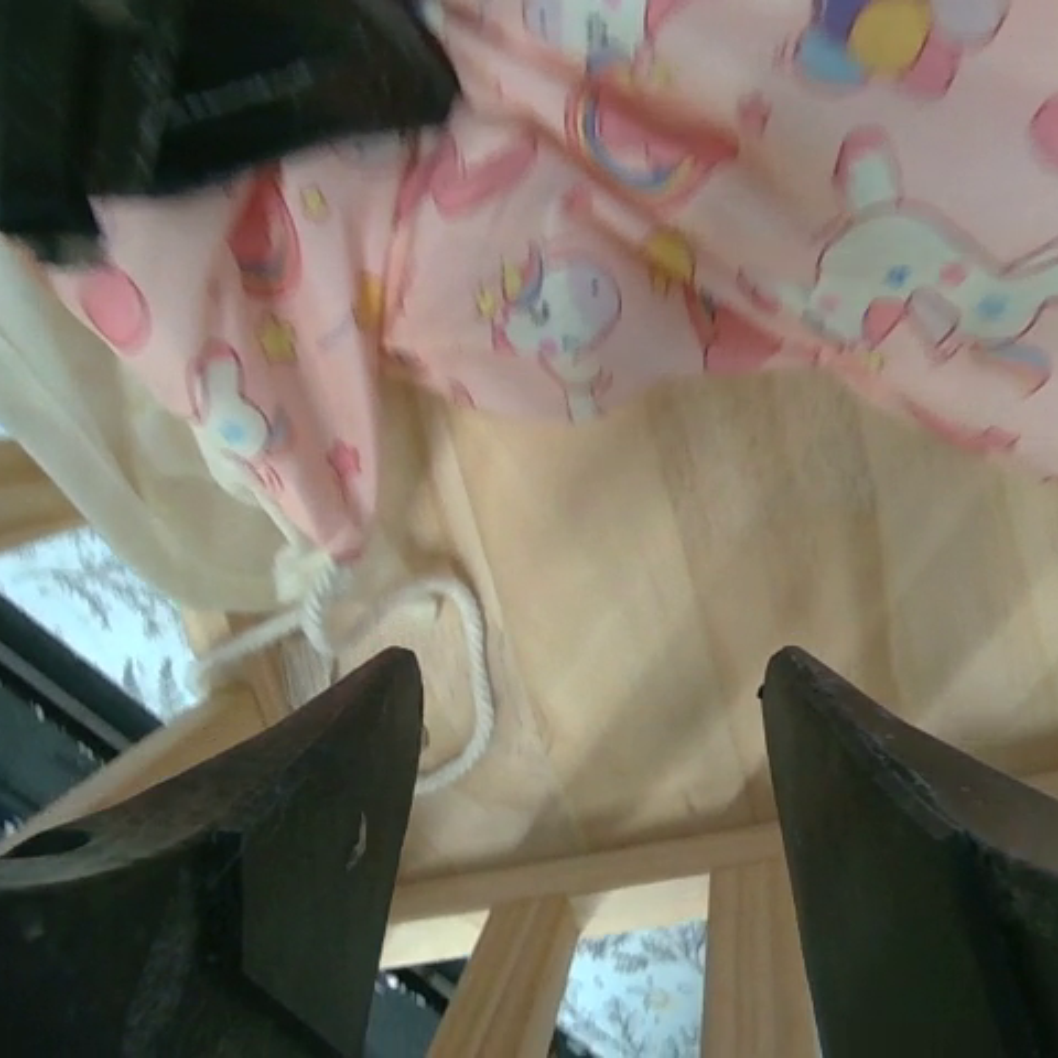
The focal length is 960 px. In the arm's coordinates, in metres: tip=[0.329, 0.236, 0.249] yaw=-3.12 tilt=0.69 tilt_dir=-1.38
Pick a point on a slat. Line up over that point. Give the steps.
Slat: pixel (536, 948)
Going straight down, the gripper lands at: (664, 506)
Offset right in the image ≈ -0.035 m
Offset up in the image ≈ -0.128 m
Image right, in the arm's axes = (cos(yaw), sin(yaw)) = (cos(-3.12), sin(-3.12)) = (-1.000, -0.022)
Image up, in the arm's axes = (-sin(yaw), cos(yaw)) = (0.022, -1.000)
Move = offset right × image right + offset up × image up = -0.035 × (-1.000, -0.022) + (-0.128) × (0.022, -1.000) = (0.032, 0.129) m
Target = tip + move = (0.329, 0.236) + (0.032, 0.129) = (0.361, 0.365) m
Distance to move = √(0.032² + 0.129²) = 0.133 m
Already lined up (within 0.02 m)? 0.133 ≥ 0.02, so no
